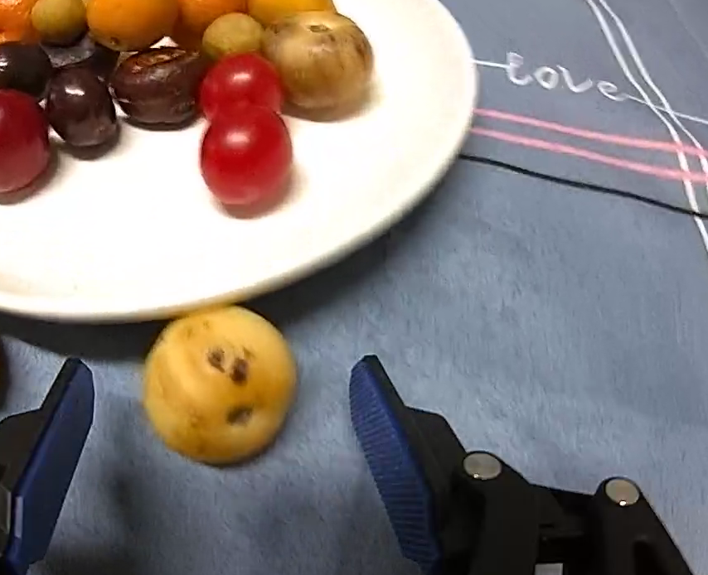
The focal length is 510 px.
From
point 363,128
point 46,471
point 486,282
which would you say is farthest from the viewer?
point 363,128

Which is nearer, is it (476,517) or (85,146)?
(476,517)

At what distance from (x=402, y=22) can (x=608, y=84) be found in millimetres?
115

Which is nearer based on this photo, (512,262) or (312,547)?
(312,547)

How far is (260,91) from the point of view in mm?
163

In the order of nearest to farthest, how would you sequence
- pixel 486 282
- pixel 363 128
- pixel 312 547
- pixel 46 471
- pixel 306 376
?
pixel 46 471, pixel 312 547, pixel 306 376, pixel 486 282, pixel 363 128

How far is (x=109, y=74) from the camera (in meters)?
0.19

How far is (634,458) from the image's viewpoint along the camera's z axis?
0.445ft

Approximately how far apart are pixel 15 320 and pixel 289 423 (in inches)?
3.69

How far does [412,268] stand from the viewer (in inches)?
6.47

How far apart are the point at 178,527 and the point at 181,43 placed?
19.4 centimetres

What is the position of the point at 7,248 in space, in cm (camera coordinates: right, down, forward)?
(-11.8, -1.2, 14.6)

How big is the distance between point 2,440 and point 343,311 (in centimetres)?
10.2

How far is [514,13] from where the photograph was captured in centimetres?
26.1

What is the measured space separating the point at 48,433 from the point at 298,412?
0.07 m

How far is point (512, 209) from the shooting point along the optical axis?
0.595 feet

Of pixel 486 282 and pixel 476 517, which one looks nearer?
pixel 476 517

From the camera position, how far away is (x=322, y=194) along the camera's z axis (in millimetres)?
169

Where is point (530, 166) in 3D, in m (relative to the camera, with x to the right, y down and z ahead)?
(0.073, -0.046, 0.194)

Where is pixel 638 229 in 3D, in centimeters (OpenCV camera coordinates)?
(11.6, -1.9, 18.1)

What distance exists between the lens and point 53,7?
16.3 centimetres

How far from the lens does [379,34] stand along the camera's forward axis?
217 mm

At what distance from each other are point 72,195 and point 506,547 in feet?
0.57
